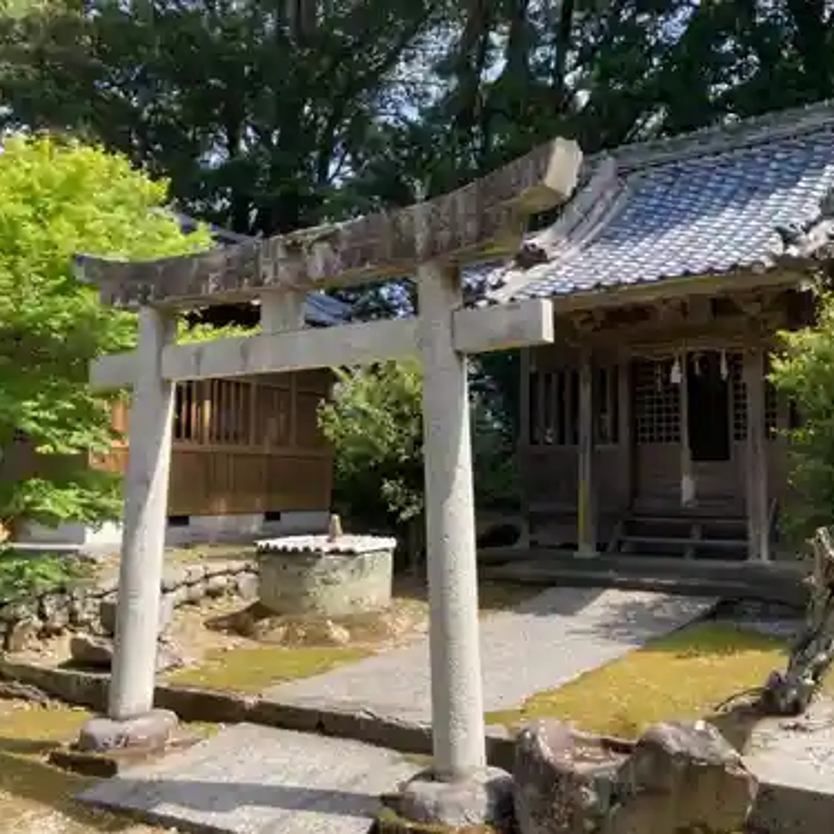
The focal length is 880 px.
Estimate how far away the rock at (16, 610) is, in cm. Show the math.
Edges: (0, 617), (40, 604)
Physical span ≈ 42.8 cm
Span in the image = sqrt((40 - 0)^2 + (617 - 604)^2) = 42 px
Depth = focal length * physical span / span in the image = 880 * 42.8 / 42 = 896.8 cm
